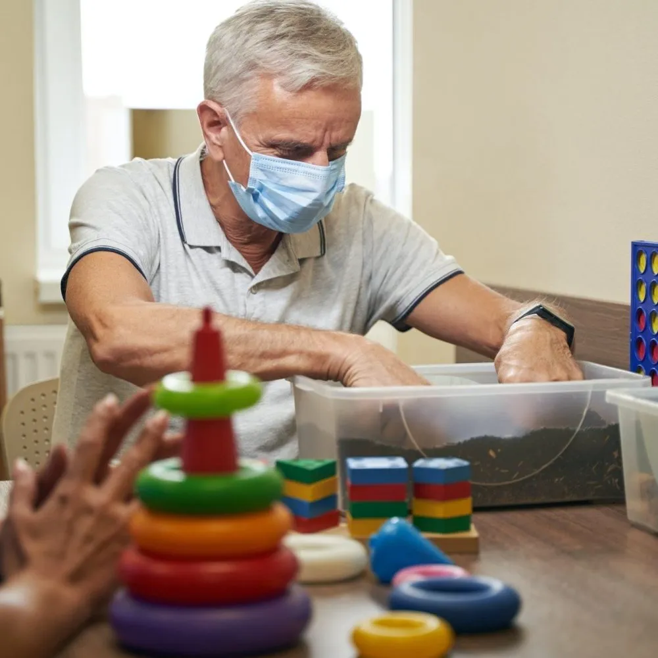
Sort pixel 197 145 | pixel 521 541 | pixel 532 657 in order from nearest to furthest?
pixel 532 657 < pixel 521 541 < pixel 197 145

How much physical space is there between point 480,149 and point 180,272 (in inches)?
39.0

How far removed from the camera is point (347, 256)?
168 cm

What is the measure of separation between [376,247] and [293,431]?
1.27 ft

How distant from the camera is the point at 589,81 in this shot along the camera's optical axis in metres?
1.78

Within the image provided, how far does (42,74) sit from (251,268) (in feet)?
4.67

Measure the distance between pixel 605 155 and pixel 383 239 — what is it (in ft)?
1.38

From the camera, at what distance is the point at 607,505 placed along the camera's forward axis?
1.08m

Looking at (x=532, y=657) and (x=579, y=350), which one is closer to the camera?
(x=532, y=657)

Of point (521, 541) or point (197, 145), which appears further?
point (197, 145)

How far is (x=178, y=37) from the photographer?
2742mm

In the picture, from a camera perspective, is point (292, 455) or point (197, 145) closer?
point (292, 455)

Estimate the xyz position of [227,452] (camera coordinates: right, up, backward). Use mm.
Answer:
(-61, -74, -589)

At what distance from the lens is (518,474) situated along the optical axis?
3.47 feet

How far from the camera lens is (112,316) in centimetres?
131

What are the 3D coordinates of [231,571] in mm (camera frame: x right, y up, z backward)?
(-58, -143, -577)

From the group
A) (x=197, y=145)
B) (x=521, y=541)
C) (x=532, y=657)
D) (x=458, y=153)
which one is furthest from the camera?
(x=197, y=145)

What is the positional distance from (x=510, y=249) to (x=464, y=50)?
1.74 ft

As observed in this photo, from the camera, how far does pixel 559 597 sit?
75cm

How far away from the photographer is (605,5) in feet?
5.67

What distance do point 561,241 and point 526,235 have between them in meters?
0.16

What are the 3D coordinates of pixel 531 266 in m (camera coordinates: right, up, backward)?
(0.42, 0.13, -2.05)

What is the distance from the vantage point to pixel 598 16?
5.74ft
